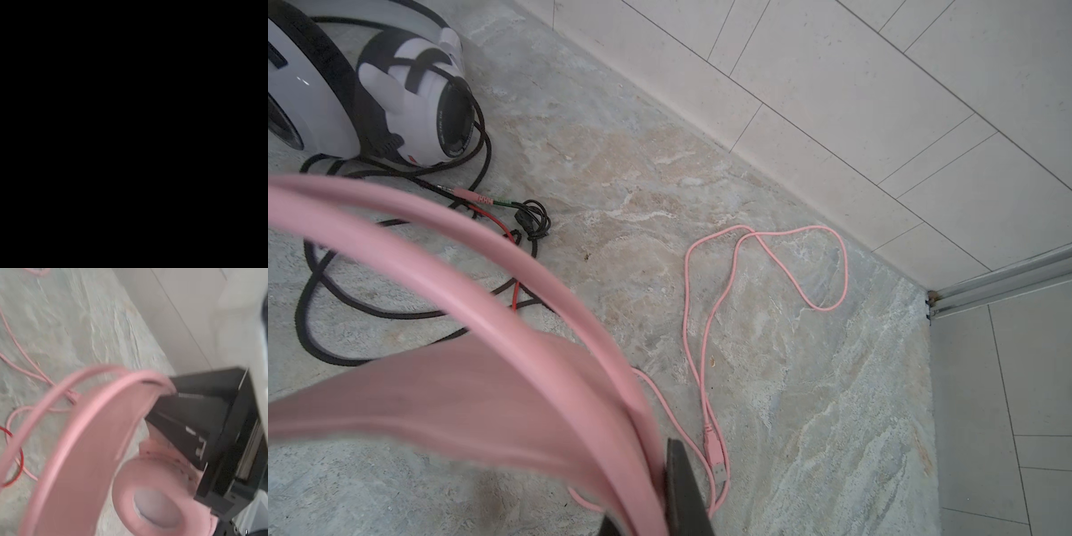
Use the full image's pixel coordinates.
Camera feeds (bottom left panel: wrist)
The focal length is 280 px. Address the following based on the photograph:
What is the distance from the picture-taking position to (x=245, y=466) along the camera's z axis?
158 mm

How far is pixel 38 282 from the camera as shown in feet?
1.637

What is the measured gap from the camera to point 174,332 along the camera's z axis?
741 mm

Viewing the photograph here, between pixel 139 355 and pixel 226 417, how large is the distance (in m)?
0.448

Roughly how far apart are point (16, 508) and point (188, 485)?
21.2 cm

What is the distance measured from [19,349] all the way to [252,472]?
367mm

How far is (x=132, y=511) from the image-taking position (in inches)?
10.45

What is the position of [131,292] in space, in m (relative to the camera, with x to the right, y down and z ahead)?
(-0.013, -0.263, 0.764)

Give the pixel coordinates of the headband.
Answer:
[70, 466]

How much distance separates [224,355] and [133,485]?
0.528 ft

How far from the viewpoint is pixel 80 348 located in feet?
1.629

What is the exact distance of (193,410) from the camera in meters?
0.180

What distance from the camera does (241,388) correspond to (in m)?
0.172

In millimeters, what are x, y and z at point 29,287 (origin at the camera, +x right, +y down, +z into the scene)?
(-180, -180, 479)

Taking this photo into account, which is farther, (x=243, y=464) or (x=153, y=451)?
(x=153, y=451)

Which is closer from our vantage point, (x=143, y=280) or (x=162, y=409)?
(x=162, y=409)

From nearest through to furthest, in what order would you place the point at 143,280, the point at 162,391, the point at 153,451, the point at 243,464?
the point at 243,464 < the point at 162,391 < the point at 153,451 < the point at 143,280

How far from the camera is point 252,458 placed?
0.518 ft
